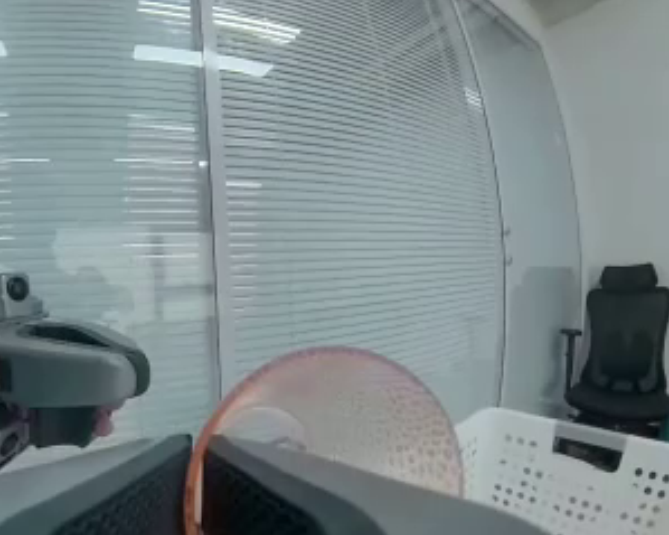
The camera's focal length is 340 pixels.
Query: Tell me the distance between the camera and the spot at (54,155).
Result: 44.8 cm
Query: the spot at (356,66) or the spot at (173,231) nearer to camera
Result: The spot at (173,231)
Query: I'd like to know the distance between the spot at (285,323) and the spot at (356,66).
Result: 73.0 cm
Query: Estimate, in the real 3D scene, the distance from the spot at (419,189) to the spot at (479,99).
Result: 61.3 cm
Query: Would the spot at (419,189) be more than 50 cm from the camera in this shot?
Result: Yes
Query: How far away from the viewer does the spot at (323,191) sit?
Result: 81.0 cm
